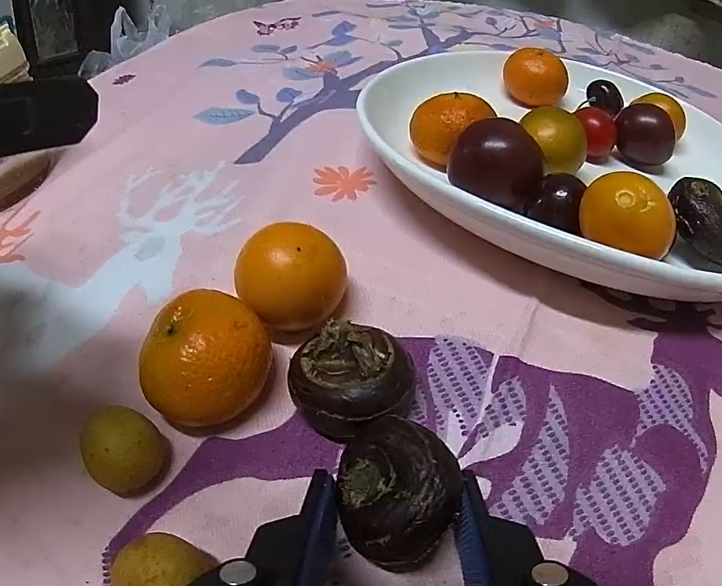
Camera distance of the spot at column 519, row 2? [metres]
0.895 m

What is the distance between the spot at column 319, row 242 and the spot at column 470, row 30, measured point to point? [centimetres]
41.9 cm

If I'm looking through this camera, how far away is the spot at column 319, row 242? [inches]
6.2 in

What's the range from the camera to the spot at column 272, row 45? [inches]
17.3 in

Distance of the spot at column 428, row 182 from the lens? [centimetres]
16.8 cm

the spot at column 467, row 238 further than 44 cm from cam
no

